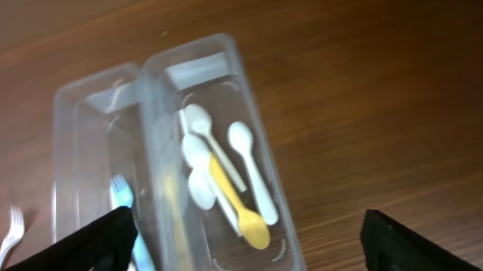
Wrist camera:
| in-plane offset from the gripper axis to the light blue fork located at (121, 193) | left: 19 cm / down: 19 cm |
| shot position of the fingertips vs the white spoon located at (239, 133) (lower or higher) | lower |
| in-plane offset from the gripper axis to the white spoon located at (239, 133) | left: 1 cm / down: 11 cm |
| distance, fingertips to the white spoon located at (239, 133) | 30 cm |
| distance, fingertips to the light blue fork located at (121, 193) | 36 cm |
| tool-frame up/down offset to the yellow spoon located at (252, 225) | down: 20 cm |
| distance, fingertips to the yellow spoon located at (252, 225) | 27 cm |
